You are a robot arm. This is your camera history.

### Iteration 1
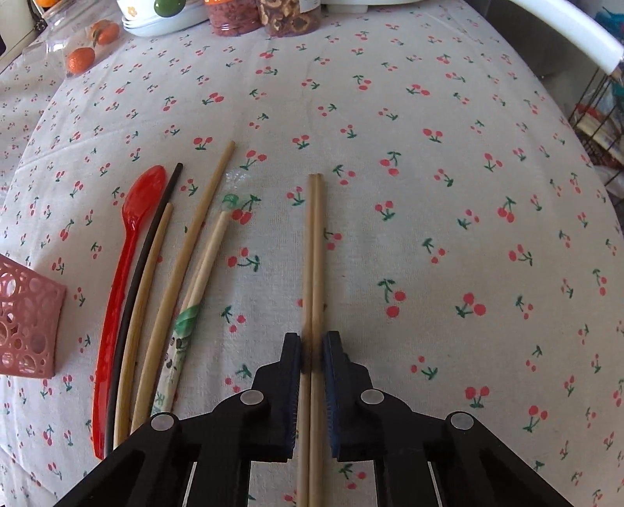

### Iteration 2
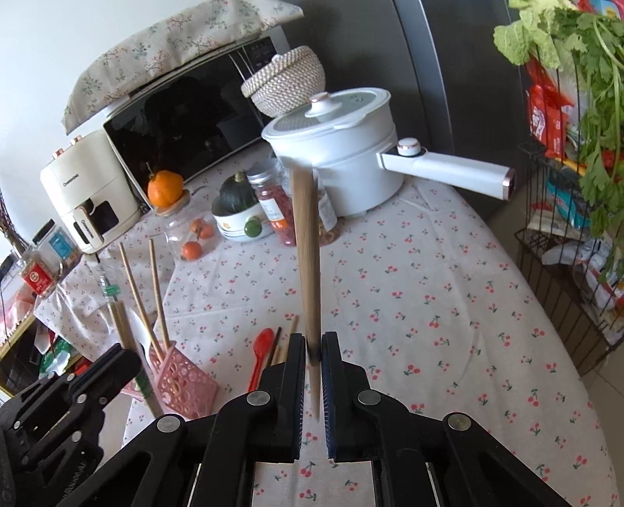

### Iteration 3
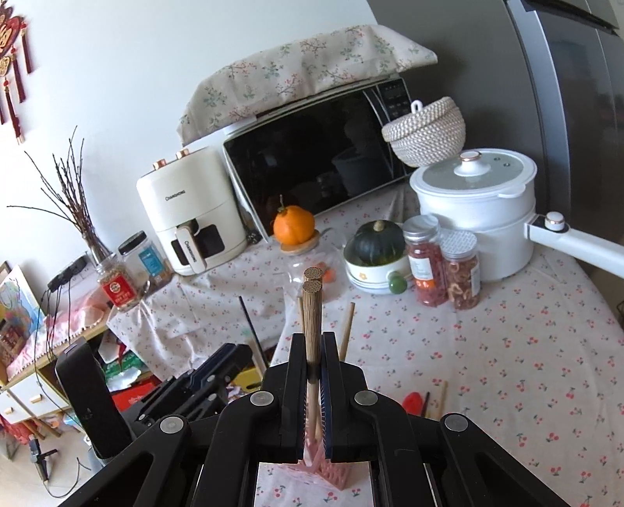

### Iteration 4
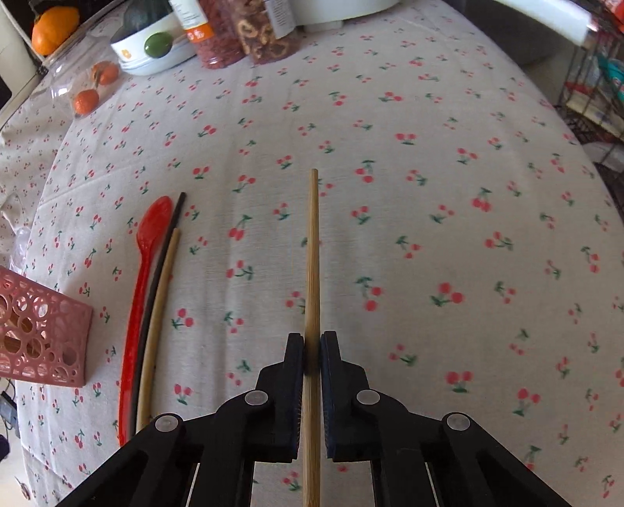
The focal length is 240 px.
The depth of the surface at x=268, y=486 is 11.8 cm.
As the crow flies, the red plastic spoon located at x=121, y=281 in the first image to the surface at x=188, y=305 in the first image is 5.3 cm.
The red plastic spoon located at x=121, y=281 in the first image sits 14.0 cm from the camera.
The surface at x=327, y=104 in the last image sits 20.0 cm from the camera.
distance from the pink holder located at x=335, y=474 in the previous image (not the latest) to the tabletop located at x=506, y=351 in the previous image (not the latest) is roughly 28.4 cm
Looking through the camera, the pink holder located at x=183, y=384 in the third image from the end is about 29.3 cm away.
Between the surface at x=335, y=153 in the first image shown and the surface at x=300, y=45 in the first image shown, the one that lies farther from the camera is the surface at x=300, y=45 in the first image shown.
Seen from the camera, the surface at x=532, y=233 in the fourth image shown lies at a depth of 13.8 cm.
